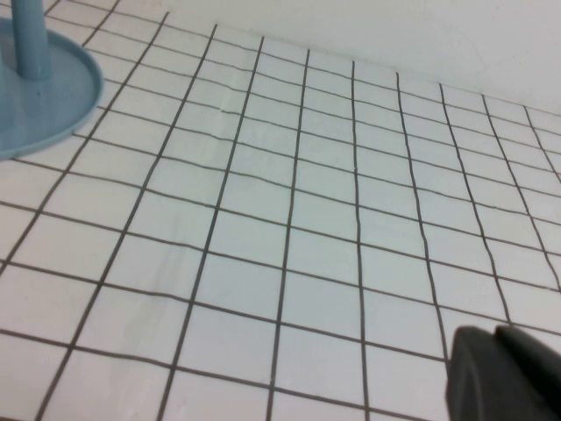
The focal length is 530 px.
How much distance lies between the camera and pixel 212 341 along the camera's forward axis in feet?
0.906

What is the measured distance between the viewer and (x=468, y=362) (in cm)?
10.3

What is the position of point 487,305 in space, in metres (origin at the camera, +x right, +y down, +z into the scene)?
(0.134, 0.054, 0.344)

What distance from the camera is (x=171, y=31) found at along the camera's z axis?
492mm

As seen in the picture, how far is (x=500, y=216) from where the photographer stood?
1.366 feet

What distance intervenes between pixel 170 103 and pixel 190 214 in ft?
0.393

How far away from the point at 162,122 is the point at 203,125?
0.100 feet

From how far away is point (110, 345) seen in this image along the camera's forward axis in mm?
261

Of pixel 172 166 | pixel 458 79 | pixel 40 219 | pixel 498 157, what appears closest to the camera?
pixel 40 219

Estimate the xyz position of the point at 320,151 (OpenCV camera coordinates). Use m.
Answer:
(0.033, -0.056, 0.419)

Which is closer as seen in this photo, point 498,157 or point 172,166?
point 172,166

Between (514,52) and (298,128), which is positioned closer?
(298,128)

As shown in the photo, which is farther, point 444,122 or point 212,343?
point 444,122

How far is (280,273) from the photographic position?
0.320 m

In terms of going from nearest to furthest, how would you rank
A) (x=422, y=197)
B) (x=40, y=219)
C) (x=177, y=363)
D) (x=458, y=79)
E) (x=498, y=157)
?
(x=177, y=363), (x=40, y=219), (x=422, y=197), (x=498, y=157), (x=458, y=79)

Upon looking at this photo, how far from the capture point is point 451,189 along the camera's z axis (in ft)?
1.399

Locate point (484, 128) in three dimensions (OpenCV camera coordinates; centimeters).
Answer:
(19.6, -8.9, 51.2)

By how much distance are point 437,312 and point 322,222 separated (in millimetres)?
94

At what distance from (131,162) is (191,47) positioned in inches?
6.77

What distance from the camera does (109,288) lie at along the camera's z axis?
28.3 cm

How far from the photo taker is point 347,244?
13.86 inches

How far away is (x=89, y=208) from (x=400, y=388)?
0.205 m

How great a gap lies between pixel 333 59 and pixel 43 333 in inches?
15.30
